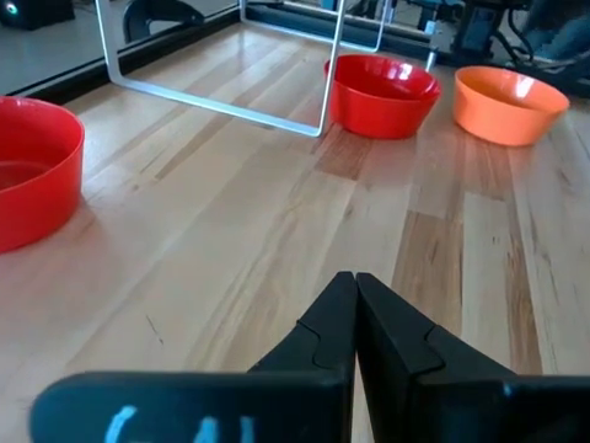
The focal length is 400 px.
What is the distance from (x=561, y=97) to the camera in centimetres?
39.6

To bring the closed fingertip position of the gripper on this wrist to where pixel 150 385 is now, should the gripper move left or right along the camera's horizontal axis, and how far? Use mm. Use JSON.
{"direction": "left", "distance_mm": 30}

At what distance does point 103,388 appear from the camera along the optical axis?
0.114 ft

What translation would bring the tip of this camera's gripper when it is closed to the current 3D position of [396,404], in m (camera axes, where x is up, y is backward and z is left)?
(-0.011, 0.041, 0.000)

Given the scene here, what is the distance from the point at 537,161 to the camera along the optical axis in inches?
14.72

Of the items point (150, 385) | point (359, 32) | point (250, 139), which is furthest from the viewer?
point (359, 32)

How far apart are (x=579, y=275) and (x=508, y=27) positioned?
451 mm

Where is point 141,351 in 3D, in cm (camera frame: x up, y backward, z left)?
(-6.0, -18.9, 7.1)

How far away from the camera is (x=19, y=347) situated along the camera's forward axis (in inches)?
7.29

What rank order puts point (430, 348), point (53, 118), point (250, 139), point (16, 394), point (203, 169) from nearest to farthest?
point (430, 348) < point (16, 394) < point (53, 118) < point (203, 169) < point (250, 139)

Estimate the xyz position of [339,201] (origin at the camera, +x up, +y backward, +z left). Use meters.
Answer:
(0.015, -0.293, -0.033)

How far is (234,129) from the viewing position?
1.174 ft

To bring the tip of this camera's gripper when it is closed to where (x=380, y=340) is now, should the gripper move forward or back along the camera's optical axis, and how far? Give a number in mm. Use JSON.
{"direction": "back", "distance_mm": 32}

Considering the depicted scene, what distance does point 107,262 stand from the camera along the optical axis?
228 mm

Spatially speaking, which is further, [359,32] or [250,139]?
[359,32]

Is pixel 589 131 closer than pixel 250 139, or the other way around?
pixel 250 139

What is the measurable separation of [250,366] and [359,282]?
0.360 ft

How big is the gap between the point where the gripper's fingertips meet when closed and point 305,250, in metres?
0.142

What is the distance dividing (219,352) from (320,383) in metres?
0.169

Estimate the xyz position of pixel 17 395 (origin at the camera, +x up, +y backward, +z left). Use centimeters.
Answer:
(-7.1, -16.9, 11.3)

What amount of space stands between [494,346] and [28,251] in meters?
0.260

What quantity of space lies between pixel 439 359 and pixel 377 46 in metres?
0.601

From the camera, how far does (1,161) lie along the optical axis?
0.276 metres

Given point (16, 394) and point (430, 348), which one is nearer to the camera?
point (430, 348)

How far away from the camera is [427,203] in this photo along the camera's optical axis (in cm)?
30.1

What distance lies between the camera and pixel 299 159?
0.331m

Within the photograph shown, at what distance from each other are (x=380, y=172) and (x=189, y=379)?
0.309 metres
